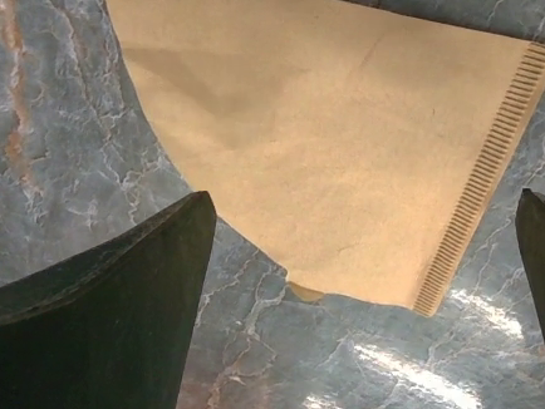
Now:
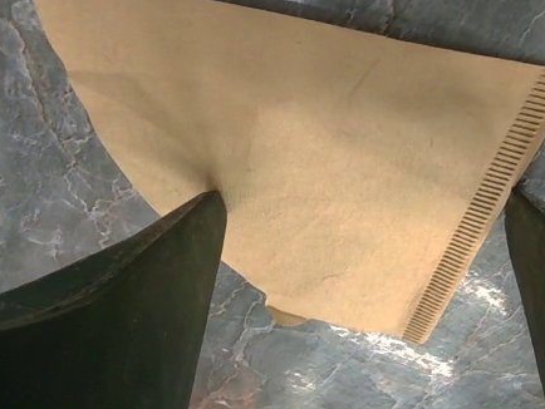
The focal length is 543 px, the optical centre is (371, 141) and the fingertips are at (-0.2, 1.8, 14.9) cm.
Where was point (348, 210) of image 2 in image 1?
[361, 178]
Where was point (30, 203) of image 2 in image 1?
[71, 175]
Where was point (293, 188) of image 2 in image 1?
[312, 157]
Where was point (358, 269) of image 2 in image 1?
[371, 239]
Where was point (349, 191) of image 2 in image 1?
[362, 159]
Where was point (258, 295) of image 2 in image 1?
[269, 267]
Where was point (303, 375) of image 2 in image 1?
[310, 350]
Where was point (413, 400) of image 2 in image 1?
[414, 379]
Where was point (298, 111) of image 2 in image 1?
[316, 81]
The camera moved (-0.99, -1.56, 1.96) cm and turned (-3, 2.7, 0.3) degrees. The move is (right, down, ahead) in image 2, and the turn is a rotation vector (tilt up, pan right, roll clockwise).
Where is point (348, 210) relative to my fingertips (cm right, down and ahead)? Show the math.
Match in image 1: (361, 178)
Lens distortion: small
Corrected for the turn = (361, 178) rotated by (3, -2.7, -0.3) degrees = (336, 150)
Parallax in y = 150 - 210 = -60 px
Pixels from centre = 150 - 141 = 9 px
Depth = (focal length · move down - pixels from centre · move ahead) / parallax = (543 · (-1.56) - 9 · 1.96) / (-60) = (-847.08 - 17.64) / (-60) = -864.72 / (-60) = 14.4 cm
Right of the camera = (x - centre x) · depth / focal length = (348 - 371) · 14.4 / 543 = -0.6 cm
Down from the camera = (y - centre y) · depth / focal length = (210 - 141) · 14.4 / 543 = 1.8 cm
Offset = (right, down, depth) - fingertips = (-0.6, 1.8, 14.4) - (-0.2, 1.8, 14.9) = (-0.4, 0.0, -0.5) cm
Would the fingertips close on that exact spot? yes
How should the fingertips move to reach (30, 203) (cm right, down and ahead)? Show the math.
Match in image 1: (71, 175)
Lens distortion: small
Corrected for the turn = (71, 175) rotated by (3, -2.7, -0.3) degrees = (37, 149)
Parallax in y = 149 - 203 = -54 px
Pixels from centre = 149 - 141 = 8 px
Depth = (focal length · move down - pixels from centre · move ahead) / parallax = (543 · (-1.56) - 8 · 1.96) / (-54) = (-847.08 - 15.68) / (-54) = -862.76 / (-54) = 16.0 cm
Right of the camera ≈ -10.2 cm
Down from the camera ≈ 1.9 cm
Offset = (right, down, depth) - fingertips = (-10.2, 1.9, 16.0) - (-0.2, 1.8, 14.9) = (-10.0, 0.1, 1.1) cm
Would the fingertips close on that exact spot? no
